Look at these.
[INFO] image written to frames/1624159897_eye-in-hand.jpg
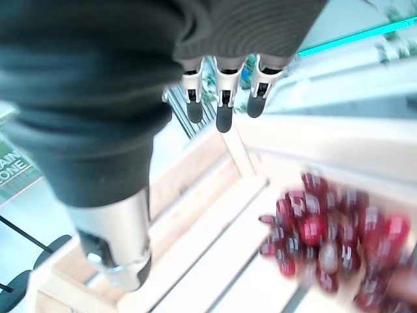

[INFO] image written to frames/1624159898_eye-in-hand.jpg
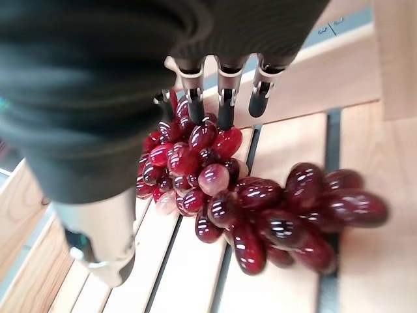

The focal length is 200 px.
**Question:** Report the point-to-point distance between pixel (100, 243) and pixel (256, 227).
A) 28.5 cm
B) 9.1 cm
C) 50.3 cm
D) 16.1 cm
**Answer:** B) 9.1 cm

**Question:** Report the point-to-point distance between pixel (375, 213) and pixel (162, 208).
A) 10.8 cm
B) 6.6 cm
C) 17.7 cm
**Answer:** C) 17.7 cm

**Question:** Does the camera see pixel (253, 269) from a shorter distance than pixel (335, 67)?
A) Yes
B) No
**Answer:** A) Yes

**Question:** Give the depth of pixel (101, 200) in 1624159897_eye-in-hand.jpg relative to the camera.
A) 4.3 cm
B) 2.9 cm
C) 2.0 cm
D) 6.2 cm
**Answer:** D) 6.2 cm

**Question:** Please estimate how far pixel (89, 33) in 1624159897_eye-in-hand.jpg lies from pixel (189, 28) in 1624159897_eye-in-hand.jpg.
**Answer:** 2.7 cm

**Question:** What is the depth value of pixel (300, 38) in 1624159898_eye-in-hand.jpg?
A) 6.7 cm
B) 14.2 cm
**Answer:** A) 6.7 cm

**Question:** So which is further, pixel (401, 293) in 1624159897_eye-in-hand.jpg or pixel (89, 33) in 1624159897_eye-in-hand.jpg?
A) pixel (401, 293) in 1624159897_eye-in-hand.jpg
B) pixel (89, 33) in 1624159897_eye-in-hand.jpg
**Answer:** A) pixel (401, 293) in 1624159897_eye-in-hand.jpg

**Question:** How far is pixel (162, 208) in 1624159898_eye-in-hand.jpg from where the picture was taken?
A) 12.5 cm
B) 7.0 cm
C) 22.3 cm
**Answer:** C) 22.3 cm

